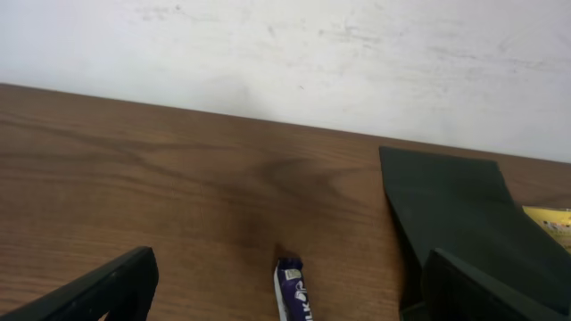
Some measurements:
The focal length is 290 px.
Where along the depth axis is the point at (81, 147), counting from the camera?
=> 406 millimeters.
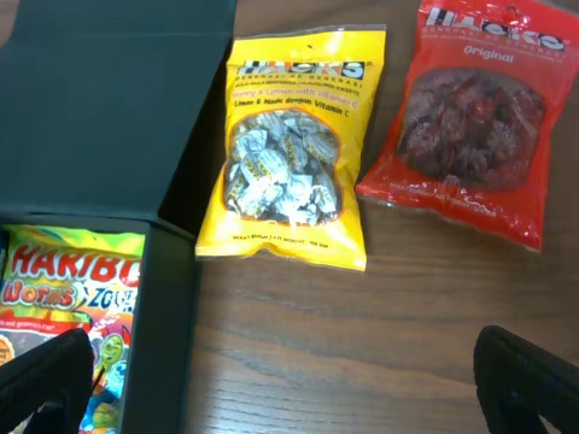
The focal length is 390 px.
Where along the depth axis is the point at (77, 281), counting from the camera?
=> 259 millimeters.
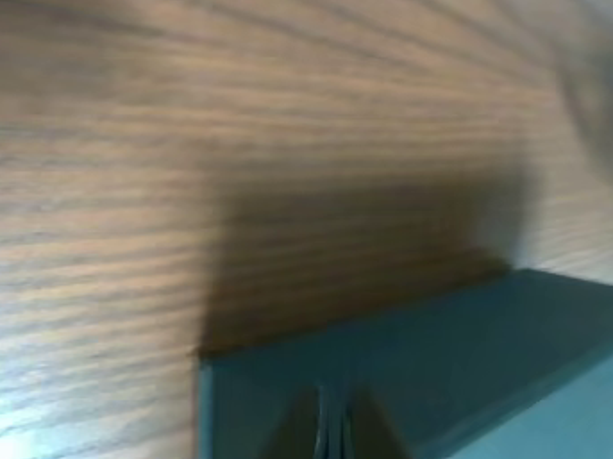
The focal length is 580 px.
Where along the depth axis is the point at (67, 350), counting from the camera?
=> 158 millimeters.
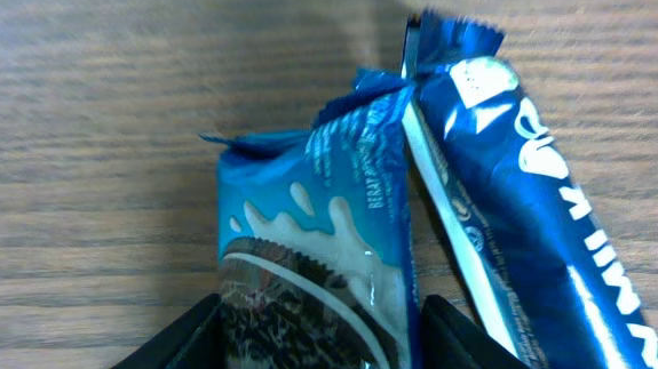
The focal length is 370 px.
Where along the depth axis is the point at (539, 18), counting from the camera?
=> 119 millimeters.
